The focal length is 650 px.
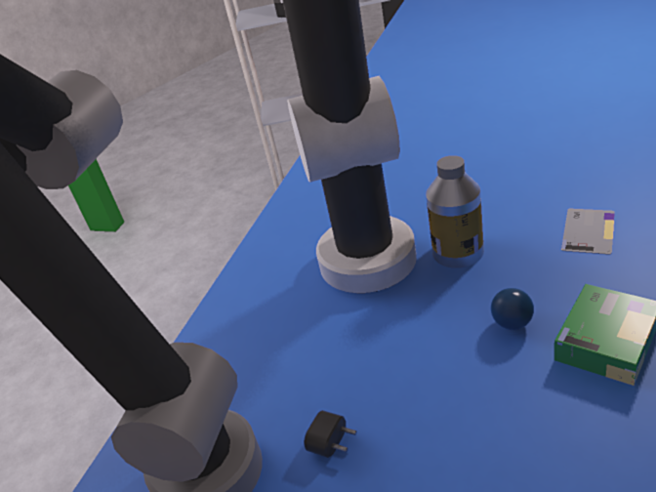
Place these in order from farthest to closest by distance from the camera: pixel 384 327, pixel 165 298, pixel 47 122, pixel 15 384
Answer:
1. pixel 165 298
2. pixel 15 384
3. pixel 384 327
4. pixel 47 122

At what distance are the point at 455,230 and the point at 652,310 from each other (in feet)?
0.709

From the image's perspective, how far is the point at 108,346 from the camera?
0.473m

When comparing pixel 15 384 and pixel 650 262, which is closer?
pixel 650 262

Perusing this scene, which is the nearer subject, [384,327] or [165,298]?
[384,327]

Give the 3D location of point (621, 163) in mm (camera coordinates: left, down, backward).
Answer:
(-394, -111, -873)

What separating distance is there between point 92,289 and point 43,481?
3.765 ft

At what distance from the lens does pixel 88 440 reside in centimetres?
147.5

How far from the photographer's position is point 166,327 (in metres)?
1.742

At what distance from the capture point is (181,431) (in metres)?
0.493

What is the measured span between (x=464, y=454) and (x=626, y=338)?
186 mm

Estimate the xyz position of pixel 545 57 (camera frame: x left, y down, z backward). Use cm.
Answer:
(-39.8, -34.6, -119.3)

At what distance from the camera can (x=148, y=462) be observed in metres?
0.524

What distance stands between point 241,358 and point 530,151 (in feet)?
1.700

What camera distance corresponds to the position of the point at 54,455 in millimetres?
1459

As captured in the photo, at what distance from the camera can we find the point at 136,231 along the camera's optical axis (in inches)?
85.25

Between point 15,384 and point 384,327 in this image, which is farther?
point 15,384

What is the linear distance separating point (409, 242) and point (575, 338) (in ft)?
0.737

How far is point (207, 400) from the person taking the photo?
52.3 cm

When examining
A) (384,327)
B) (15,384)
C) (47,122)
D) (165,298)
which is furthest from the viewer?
(165,298)

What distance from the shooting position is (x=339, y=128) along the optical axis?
2.134 ft

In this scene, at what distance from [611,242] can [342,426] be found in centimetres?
38.6

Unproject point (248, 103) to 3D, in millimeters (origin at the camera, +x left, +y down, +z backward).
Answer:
(347, -620, -2856)
